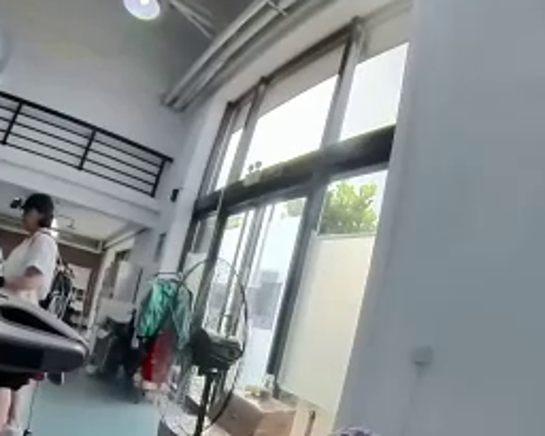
- farthest of point (390, 269) and point (271, 92): Point (271, 92).
- more remote of point (399, 120) and point (424, 345): Point (399, 120).
- depth of point (522, 162): 4.0 ft.
- straight-line distance point (424, 345) to point (390, 269): 1.4 ft.
- d(point (322, 377), point (522, 162)): 5.6 ft.
- camera distance point (243, 96) minus point (322, 377): 10.3 ft.
- point (399, 120) ↔ point (243, 96) distance: 11.9 ft.
